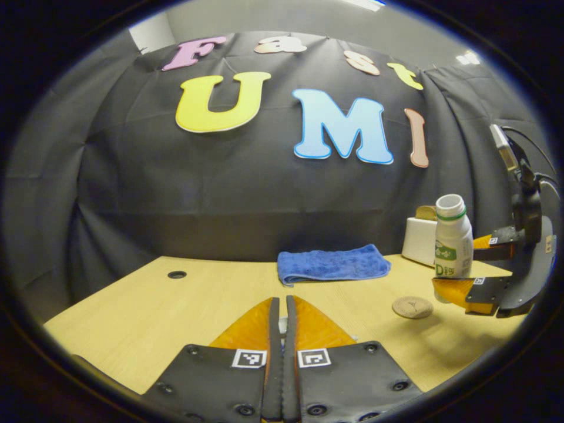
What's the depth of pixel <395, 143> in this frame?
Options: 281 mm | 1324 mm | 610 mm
610 mm
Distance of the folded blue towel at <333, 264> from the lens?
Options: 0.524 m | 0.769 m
0.524 m
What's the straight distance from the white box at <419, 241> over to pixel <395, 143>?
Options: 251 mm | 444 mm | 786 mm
444 mm
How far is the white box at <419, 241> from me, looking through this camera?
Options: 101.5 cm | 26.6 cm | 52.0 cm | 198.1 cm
52.0 cm
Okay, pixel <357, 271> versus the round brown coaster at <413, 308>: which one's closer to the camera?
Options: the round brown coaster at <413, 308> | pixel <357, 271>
the round brown coaster at <413, 308>
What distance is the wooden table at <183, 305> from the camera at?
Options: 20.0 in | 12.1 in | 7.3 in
12.1 in
